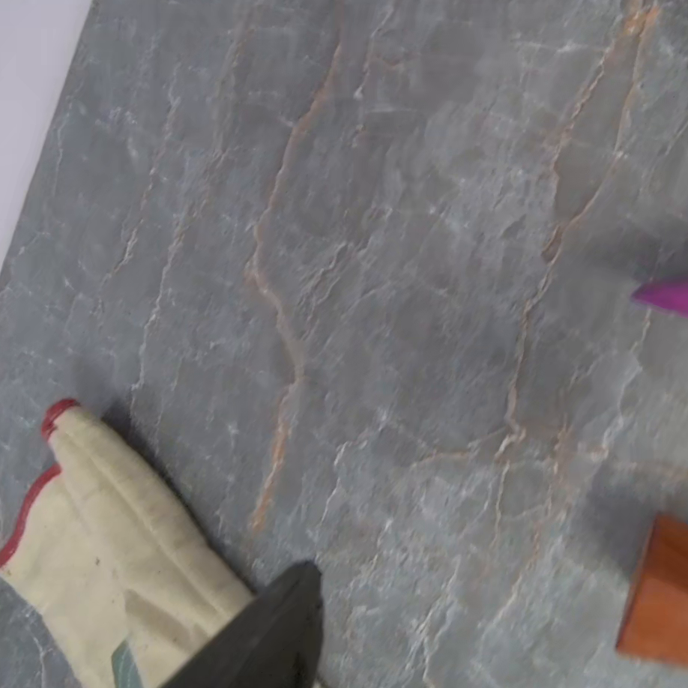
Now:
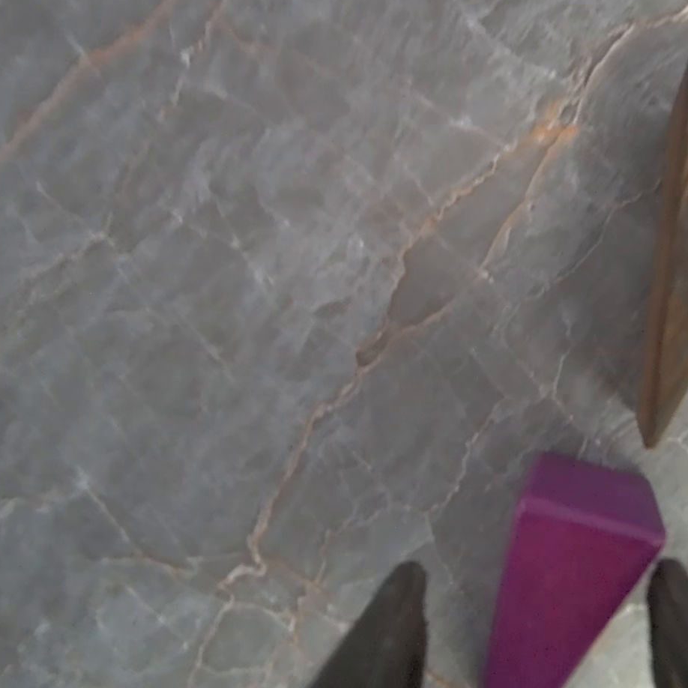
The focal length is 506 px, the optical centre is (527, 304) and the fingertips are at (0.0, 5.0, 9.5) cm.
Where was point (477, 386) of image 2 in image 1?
[640, 241]
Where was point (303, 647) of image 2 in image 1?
[569, 479]
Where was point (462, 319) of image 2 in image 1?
[612, 195]
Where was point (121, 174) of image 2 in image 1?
[342, 196]
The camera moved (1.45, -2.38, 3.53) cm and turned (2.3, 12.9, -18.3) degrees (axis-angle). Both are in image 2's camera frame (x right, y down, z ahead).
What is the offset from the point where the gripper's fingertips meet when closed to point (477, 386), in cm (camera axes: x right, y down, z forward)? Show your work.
In image 1: (640, 241)
Lens distortion: small, but non-square pixels can throw off triangulation
Estimated depth ≈ 12.0 cm
Right of the camera = (x - centre x) × depth / focal length = (477 - 527) × 12.0 / 506 = -1.2 cm
Down from the camera = (y - centre y) × depth / focal length = (386 - 304) × 12.0 / 506 = 1.9 cm
Offset = (right, down, depth) - fingertips = (-1.2, 1.9, 12.0) - (0.0, 5.0, 9.5) = (-1.2, -3.1, 2.5) cm
Between the fingers? no
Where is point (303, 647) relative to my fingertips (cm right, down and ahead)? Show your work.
In image 1: (569, 479)
Lens distortion: small
Corrected for the turn = (569, 479) rotated by (-2.3, -12.9, 18.3) degrees = (393, 492)
Parallax in y = 492 - 647 = -155 px
Pixels from centre = 492 - 304 = 188 px
Depth = (focal length × move down - pixels from centre × move ahead) / parallax = (506 × (-2.38) - 188 × 3.53) / (-155) = (-1204.28 - 663.64) / (-155) = -1867.92 / (-155) = 12.1 cm
Right of the camera ≈ -5.3 cm
Down from the camera ≈ 7.7 cm
Offset = (right, down, depth) - fingertips = (-5.3, 7.7, 12.1) - (0.0, 5.0, 9.5) = (-5.3, 2.7, 2.6) cm
Between the fingers? no
